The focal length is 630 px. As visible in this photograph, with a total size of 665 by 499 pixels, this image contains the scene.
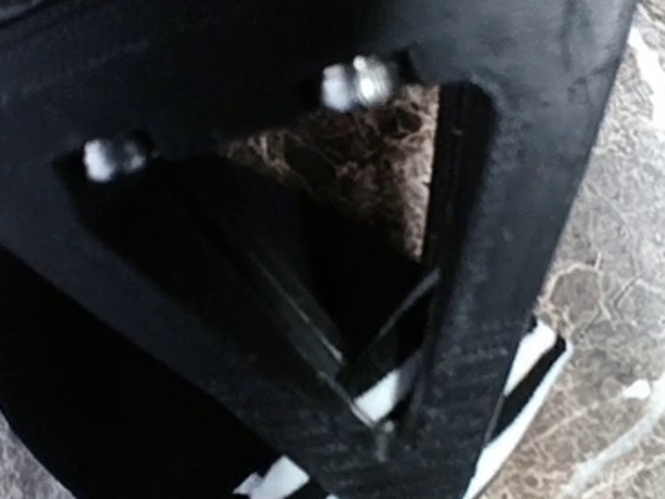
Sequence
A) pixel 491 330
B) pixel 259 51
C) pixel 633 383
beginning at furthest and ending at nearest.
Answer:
1. pixel 633 383
2. pixel 491 330
3. pixel 259 51

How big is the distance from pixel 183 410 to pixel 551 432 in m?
0.070

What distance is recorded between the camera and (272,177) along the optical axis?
125 millimetres

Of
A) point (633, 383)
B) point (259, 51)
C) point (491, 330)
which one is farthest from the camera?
point (633, 383)

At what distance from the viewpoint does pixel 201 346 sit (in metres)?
0.064

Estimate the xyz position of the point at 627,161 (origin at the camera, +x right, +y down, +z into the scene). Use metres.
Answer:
(0.056, -0.017, 0.108)

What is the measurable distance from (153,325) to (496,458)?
2.13 inches

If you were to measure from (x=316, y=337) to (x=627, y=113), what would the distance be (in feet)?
0.246

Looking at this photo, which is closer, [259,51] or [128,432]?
[259,51]

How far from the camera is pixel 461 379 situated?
6.8 centimetres

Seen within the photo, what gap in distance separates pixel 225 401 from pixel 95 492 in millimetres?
68

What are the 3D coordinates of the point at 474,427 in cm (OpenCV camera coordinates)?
(1.7, 2.2, 7.3)

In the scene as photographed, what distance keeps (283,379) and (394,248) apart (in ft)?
0.174

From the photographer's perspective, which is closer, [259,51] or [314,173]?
[259,51]

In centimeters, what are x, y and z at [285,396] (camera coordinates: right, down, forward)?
(-0.5, 1.7, 7.0)

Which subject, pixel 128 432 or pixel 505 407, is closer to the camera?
pixel 505 407

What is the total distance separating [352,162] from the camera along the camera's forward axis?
12.1 centimetres

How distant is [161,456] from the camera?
0.116 meters

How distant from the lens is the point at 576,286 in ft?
0.354

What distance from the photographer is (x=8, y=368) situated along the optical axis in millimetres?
125

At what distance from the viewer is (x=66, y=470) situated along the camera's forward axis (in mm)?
119

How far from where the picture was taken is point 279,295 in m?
0.081

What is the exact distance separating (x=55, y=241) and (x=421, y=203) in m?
0.077
